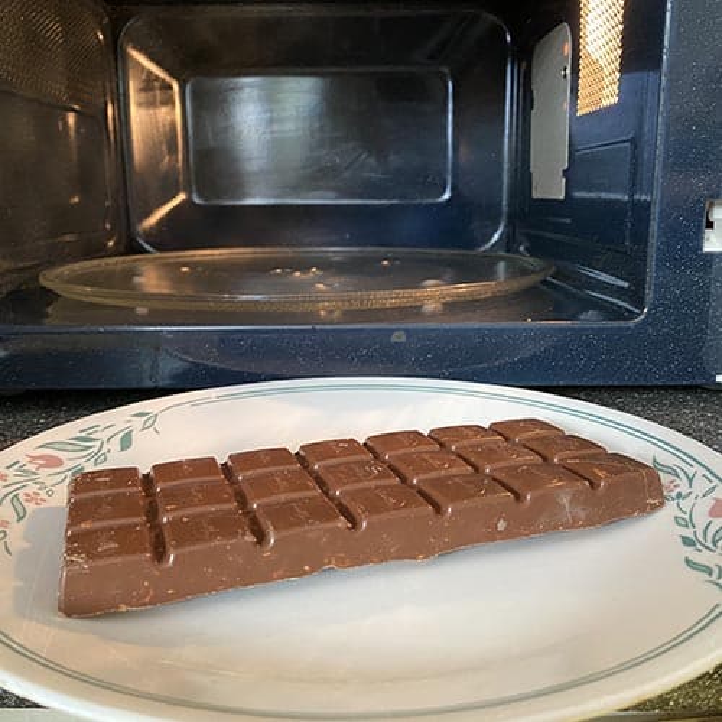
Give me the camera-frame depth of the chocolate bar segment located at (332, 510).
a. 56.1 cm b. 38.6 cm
b
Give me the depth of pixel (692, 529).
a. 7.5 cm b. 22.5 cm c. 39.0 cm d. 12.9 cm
c
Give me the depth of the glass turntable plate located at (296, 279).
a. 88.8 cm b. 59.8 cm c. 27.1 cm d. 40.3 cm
b
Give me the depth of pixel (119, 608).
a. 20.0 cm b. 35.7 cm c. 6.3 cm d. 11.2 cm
b
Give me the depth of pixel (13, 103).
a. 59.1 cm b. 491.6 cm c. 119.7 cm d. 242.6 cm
a
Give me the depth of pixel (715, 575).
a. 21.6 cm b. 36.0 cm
b
